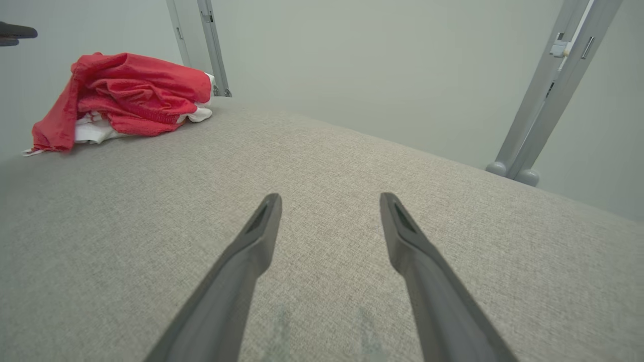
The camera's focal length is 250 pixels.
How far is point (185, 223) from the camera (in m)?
0.213
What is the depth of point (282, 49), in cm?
77.7
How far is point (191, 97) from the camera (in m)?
0.380
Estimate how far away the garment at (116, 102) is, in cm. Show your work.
Real size ≈ 10.6 cm
Edges: (108, 55), (122, 136)
Size in pixels = √((122 - 108)² + (136 - 55)²) = 82 px
Depth = focal length · real size / size in pixels = 250 · 10.6 / 82 = 32.3 cm
